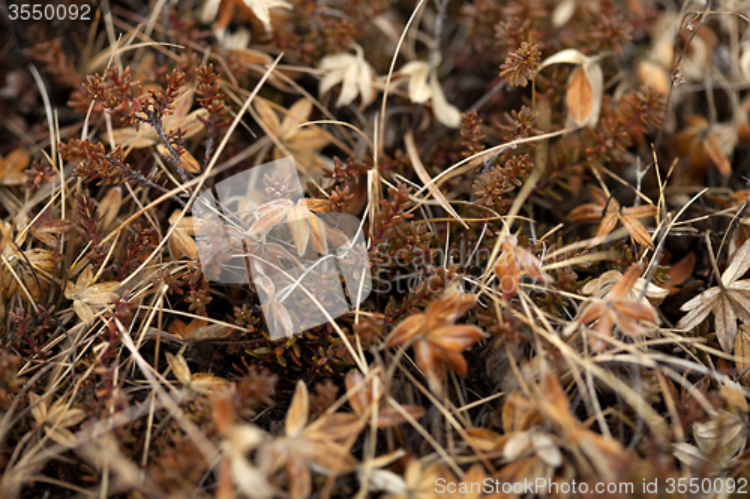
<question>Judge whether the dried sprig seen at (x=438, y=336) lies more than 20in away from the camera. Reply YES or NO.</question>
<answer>NO</answer>
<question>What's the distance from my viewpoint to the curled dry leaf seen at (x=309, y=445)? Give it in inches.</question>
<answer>7.7in</answer>
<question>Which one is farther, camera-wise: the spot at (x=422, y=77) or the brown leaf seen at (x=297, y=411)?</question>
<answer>the spot at (x=422, y=77)</answer>
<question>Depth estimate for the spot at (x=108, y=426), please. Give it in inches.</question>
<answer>8.3in</answer>
